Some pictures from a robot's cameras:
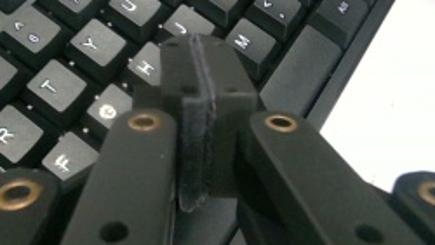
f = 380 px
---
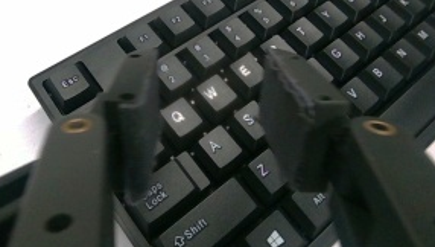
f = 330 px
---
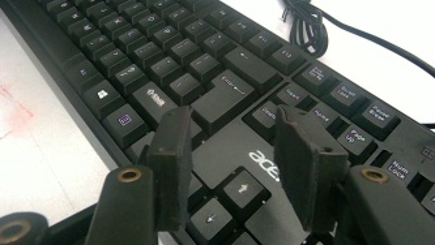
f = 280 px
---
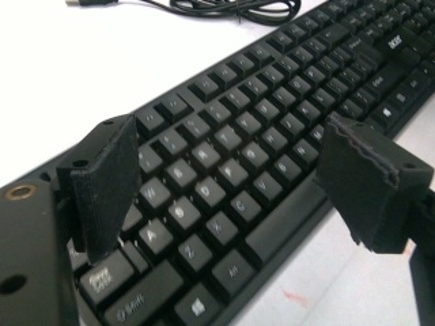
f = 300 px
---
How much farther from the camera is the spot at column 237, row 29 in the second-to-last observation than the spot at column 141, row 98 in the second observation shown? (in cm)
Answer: 10 cm
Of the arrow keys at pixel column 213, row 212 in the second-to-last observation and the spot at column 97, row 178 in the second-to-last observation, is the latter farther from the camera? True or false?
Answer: True
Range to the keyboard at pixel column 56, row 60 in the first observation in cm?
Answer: About 11 cm
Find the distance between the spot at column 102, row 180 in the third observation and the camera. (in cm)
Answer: About 15 cm
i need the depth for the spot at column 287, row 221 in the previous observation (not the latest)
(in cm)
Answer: About 12 cm
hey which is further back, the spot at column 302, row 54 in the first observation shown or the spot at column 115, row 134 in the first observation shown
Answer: The spot at column 302, row 54 in the first observation shown
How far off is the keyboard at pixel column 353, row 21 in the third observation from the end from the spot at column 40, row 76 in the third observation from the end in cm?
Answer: About 15 cm
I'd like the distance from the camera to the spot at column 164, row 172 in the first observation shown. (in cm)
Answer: About 6 cm
